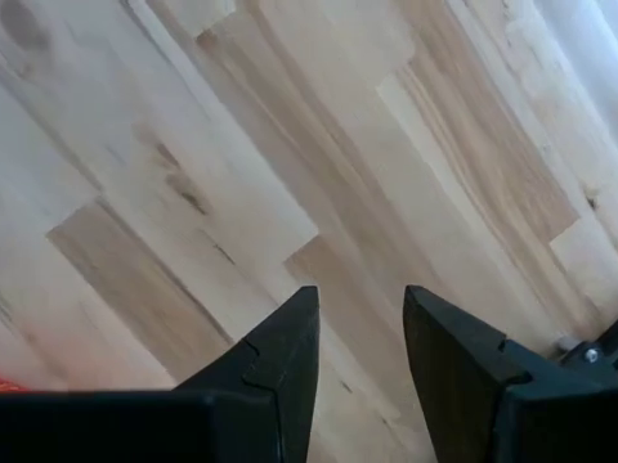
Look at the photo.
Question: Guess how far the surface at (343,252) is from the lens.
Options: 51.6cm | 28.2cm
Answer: 28.2cm

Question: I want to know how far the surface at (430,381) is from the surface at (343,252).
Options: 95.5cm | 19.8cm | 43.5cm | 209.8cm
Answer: 19.8cm

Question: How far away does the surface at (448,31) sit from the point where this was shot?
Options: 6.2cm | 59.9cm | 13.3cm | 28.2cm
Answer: 28.2cm

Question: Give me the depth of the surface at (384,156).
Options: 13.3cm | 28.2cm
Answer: 28.2cm

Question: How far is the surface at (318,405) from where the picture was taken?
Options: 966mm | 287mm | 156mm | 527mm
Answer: 287mm

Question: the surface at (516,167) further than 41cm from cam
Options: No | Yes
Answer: No

